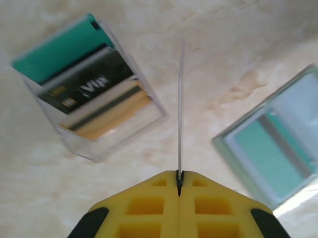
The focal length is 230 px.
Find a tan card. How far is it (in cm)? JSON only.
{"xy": [109, 113], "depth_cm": 24.8}
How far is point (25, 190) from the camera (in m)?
0.28
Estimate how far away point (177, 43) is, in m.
0.29
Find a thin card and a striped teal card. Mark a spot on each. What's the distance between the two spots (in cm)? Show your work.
Thin card: at (181, 110), depth: about 28.1 cm
Striped teal card: at (260, 157), depth: about 26.2 cm
Gap in the image plane: about 10.6 cm
Depth gap = 28.1 - 26.2 = 1.9 cm
Distance = sqrt(gap in the image plane^2 + depth gap^2) = sqrt(10.6^2 + 1.9^2) = 10.8 cm
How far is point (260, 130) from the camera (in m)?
0.27
